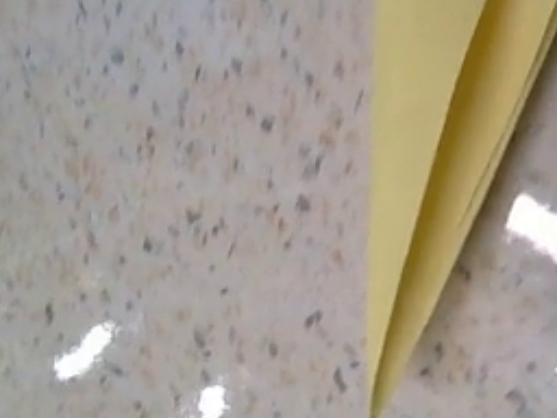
(1) distance from camera to the point at [38, 281] (centimeters)?
Solution: 22.6 cm
(2) Report the depth value at the point at [534, 70]. In centimeters, please.
Solution: 11.2 cm
(3) What depth would a depth sensor at the camera report for the point at [521, 268] (centimeters)?
Solution: 12.1 cm
(4) Camera distance of the point at [153, 123] (centimeters)?
Solution: 17.9 cm
(5) If I drew a straight line from the point at [38, 281] to the point at [521, 268], how long would it be (centimeters)?
Solution: 14.1 cm
(6) What depth would a depth sensor at the camera report for the point at [283, 316] (centimeters)?
Solution: 16.1 cm
(7) distance from the point at [296, 70] to the point at [153, 123] (centimeters)?
Solution: 4.3 cm
